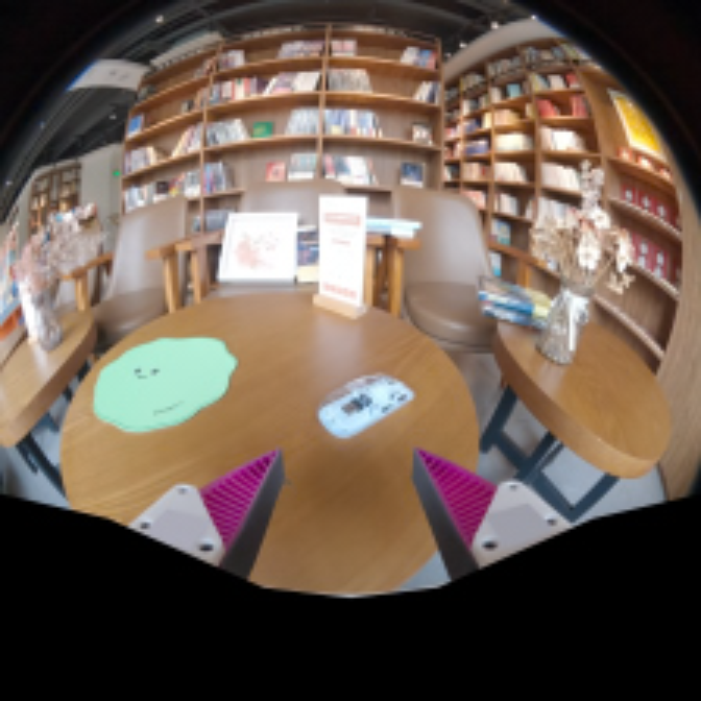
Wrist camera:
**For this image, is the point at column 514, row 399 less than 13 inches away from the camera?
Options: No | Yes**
No

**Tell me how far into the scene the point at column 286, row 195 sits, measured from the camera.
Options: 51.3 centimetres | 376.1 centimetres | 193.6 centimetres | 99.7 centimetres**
99.7 centimetres

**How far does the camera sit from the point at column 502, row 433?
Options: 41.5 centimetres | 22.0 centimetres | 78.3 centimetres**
78.3 centimetres

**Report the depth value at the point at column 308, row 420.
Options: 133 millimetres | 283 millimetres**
283 millimetres

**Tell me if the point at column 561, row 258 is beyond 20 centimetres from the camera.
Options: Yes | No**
Yes

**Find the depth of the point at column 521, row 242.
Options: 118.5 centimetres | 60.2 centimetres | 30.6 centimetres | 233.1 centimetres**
233.1 centimetres

